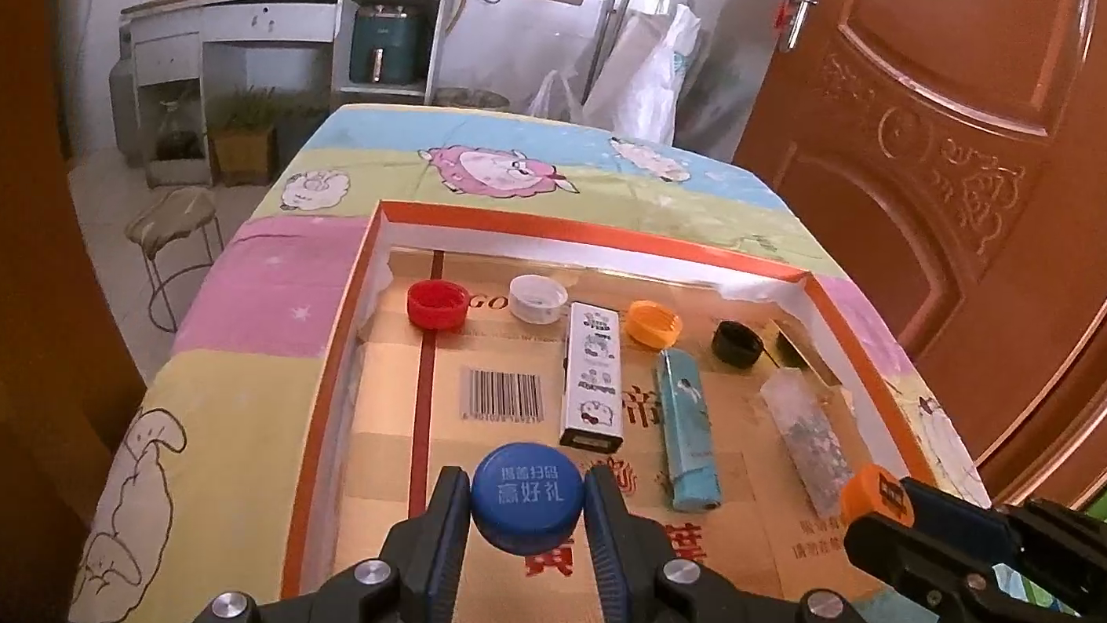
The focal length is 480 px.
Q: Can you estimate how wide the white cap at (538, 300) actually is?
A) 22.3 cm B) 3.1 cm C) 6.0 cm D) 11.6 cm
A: B) 3.1 cm
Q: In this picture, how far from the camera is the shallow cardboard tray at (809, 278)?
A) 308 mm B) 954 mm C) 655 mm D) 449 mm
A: A) 308 mm
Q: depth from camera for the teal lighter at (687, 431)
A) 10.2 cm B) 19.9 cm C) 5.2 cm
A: B) 19.9 cm
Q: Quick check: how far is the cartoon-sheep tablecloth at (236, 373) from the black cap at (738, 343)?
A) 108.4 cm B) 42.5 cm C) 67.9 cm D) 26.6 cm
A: D) 26.6 cm
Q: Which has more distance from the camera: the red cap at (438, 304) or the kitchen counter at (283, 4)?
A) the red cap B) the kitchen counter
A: B) the kitchen counter
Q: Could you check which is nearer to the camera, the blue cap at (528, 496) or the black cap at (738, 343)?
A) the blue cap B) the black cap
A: A) the blue cap
